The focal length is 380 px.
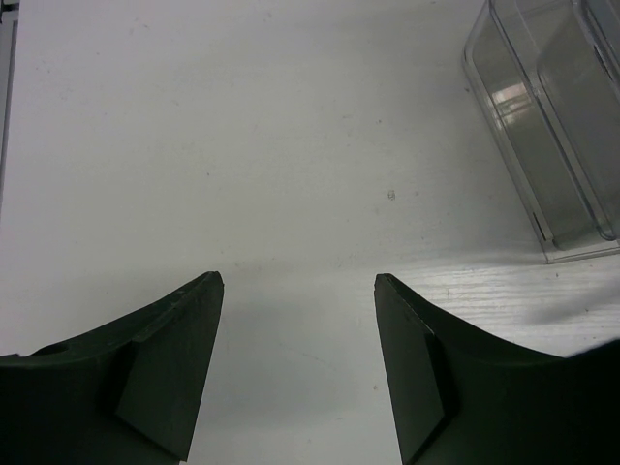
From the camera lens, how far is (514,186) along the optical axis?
25.8cm

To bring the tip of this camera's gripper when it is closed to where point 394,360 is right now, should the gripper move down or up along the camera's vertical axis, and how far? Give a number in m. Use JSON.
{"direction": "down", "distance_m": 0.022}

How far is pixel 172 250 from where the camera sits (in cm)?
27.6

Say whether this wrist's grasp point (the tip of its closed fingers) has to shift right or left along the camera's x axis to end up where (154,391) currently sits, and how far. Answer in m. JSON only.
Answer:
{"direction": "left", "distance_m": 0.031}

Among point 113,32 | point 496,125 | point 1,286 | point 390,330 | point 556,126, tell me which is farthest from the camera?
point 113,32

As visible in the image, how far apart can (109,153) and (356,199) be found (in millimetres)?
196

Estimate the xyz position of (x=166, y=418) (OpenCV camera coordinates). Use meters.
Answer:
(-0.037, 0.046, 0.095)

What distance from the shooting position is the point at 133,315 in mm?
98

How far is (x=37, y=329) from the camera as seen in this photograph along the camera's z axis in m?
0.277

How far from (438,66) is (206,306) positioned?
0.249 meters

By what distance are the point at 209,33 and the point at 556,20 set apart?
24.3cm

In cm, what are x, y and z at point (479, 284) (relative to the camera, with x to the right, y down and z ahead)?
(11.1, 3.1, 25.1)

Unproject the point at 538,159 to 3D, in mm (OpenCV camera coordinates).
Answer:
(139, -48, 231)

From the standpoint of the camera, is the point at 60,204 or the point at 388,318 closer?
the point at 388,318

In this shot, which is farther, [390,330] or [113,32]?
[113,32]

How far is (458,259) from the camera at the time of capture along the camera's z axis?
0.255 meters

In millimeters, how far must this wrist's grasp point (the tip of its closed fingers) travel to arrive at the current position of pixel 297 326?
117

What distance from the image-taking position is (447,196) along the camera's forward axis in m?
0.263

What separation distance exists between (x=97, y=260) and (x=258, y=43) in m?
0.208

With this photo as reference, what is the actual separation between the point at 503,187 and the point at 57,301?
1.091 ft

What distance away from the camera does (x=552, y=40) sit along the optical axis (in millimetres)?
189

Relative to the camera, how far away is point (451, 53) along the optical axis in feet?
0.918

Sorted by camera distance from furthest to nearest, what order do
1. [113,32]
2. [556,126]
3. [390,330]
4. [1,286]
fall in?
[113,32] > [1,286] > [556,126] > [390,330]

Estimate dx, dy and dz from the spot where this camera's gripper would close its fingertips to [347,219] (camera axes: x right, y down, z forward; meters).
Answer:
(0.030, -0.029, 0.118)

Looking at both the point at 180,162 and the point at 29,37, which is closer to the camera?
the point at 180,162

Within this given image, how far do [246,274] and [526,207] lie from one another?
19.7cm

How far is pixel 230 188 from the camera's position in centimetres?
28.0
